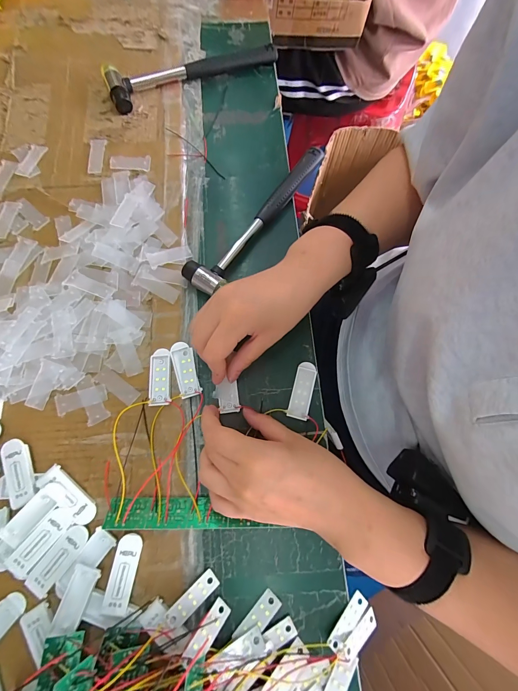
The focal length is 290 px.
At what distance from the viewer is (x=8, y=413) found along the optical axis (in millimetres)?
281

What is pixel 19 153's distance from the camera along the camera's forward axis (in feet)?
1.190

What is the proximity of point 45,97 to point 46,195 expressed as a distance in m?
0.166

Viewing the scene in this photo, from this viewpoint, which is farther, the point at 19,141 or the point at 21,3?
the point at 21,3

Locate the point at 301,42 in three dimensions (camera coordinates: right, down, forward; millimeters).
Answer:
(83, -587, 570)

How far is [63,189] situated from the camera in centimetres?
35.2

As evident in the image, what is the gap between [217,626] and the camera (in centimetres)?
24.2

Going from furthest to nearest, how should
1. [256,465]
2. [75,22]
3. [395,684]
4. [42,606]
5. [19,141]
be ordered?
1. [395,684]
2. [75,22]
3. [19,141]
4. [42,606]
5. [256,465]

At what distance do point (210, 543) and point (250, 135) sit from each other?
477 mm

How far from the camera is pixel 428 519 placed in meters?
0.237

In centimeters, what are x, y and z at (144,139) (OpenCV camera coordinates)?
(-14.7, -26.4, 37.8)

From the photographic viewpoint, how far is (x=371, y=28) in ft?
1.845

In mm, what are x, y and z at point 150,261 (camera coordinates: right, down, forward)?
(-119, -92, 322)

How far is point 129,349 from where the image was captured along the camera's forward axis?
0.302 meters

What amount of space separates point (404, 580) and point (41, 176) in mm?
544

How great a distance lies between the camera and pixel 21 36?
407 millimetres

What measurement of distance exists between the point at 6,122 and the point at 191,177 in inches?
10.00

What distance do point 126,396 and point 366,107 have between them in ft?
2.879

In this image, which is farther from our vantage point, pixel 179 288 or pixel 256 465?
pixel 179 288

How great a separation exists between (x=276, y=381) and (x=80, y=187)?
332 mm

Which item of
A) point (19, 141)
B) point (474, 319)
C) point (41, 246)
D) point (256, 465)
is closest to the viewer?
point (474, 319)

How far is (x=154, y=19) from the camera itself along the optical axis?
425 mm
